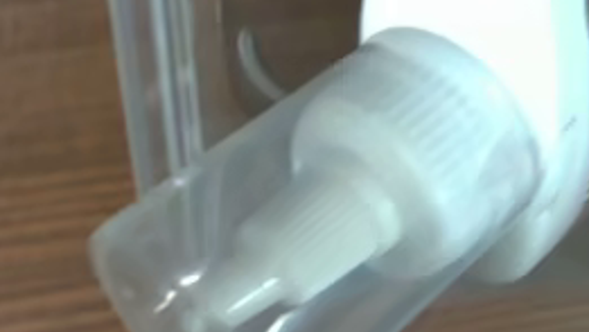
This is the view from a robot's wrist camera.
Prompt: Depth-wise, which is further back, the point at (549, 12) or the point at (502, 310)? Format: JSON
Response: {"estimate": "point at (502, 310)"}

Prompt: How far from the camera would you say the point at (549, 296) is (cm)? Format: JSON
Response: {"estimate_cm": 24.5}

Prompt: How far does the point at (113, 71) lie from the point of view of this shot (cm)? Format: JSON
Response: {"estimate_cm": 18.8}

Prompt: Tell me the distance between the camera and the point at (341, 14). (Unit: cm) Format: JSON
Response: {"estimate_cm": 18.6}

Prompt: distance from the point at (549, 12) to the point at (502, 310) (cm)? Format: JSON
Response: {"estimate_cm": 17.2}

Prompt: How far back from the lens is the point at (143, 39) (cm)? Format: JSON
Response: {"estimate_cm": 18.4}

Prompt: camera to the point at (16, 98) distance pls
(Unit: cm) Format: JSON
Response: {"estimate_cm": 18.9}

